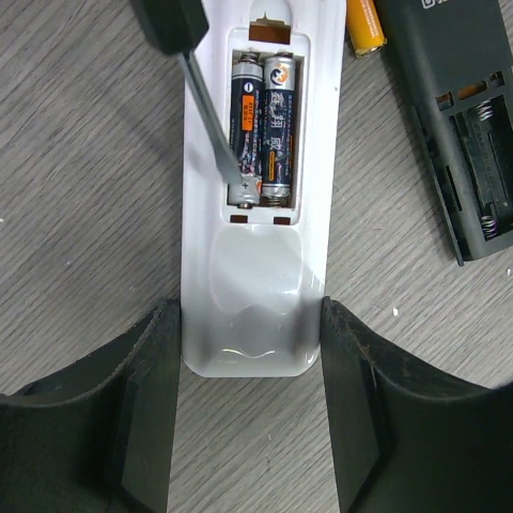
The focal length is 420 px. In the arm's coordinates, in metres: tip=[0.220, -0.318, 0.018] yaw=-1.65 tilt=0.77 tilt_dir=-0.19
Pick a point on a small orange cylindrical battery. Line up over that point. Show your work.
Small orange cylindrical battery: pixel (363, 26)
Going straight down, the gripper lands at: (252, 310)
Error right in the image: about 0.036 m
Error up in the image: about 0.096 m
Image right, in the arm's axes = (cos(yaw), sin(yaw)) = (cos(-1.65), sin(-1.65)) = (-0.079, -0.997)
Image up, in the arm's axes = (-sin(yaw), cos(yaw)) = (0.997, -0.079)
Move = error right * image right + error up * image up = 0.036 * (-0.079, -0.997) + 0.096 * (0.997, -0.079) = (0.093, -0.043) m
Target = tip + move = (0.220, -0.318) + (0.093, -0.043) = (0.313, -0.361) m
Length of the move = sqrt(0.093^2 + (-0.043)^2) = 0.102 m
Lined up already (within 0.02 m)? 0.102 >= 0.02, so no
